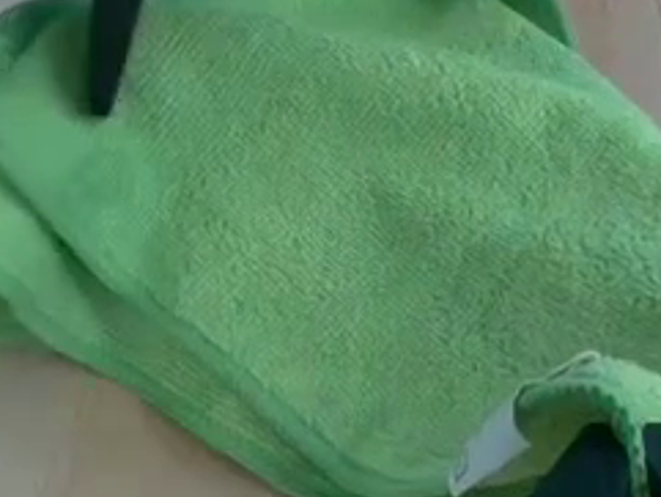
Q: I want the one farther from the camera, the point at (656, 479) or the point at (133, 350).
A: the point at (133, 350)
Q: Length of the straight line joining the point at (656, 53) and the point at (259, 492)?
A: 20.3 centimeters
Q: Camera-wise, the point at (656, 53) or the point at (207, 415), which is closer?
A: the point at (207, 415)
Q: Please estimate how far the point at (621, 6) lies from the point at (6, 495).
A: 25.6 centimeters
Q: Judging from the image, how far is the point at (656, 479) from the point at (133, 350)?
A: 17.4 centimeters
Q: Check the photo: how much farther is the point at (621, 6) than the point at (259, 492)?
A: 10.8 centimeters
